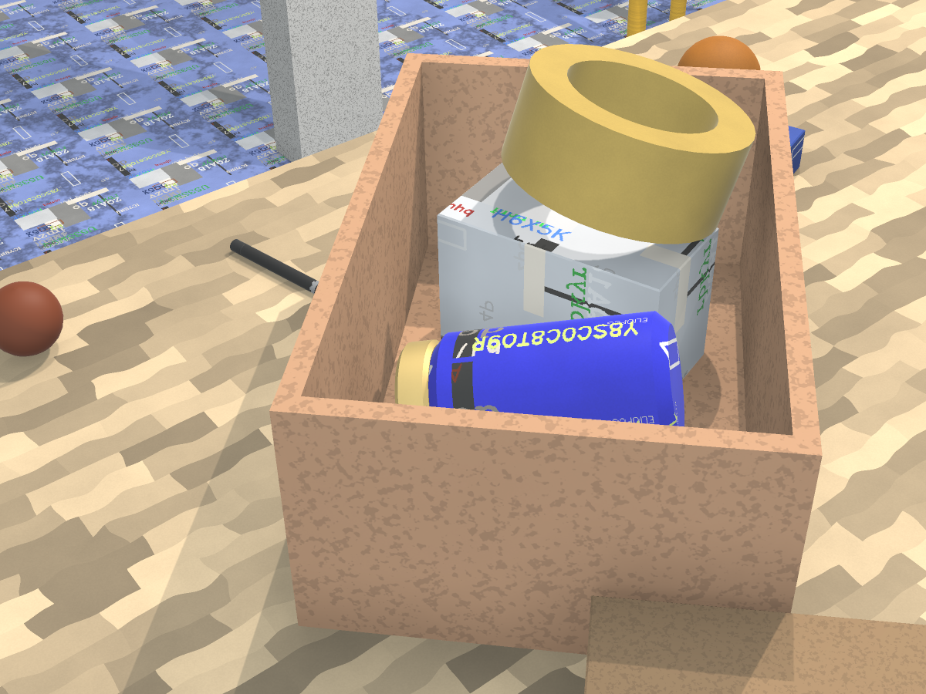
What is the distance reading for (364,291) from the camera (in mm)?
615

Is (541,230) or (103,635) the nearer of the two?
(103,635)

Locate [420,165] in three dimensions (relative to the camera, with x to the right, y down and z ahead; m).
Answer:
(-0.024, -0.100, 0.746)

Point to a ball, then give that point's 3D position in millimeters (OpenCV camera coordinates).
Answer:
[28,318], at (-224, -15, 698)

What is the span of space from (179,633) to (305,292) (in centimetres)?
24.8

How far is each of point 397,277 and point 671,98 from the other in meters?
0.166

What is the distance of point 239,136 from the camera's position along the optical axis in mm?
2351

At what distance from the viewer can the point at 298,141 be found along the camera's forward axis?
2.223 meters

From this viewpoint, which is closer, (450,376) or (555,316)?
(450,376)

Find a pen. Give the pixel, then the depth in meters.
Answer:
(274, 265), 0.776 meters

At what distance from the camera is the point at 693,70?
71.3 centimetres

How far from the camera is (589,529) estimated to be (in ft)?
1.691

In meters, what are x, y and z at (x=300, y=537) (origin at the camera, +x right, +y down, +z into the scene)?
(-0.065, 0.076, 0.541)

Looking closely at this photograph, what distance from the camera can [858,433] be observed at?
0.665 metres

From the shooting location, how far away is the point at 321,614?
1.862ft

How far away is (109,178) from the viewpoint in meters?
2.246

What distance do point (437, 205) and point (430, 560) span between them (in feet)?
0.965

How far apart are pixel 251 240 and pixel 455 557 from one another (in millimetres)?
335

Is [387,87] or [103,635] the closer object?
[103,635]
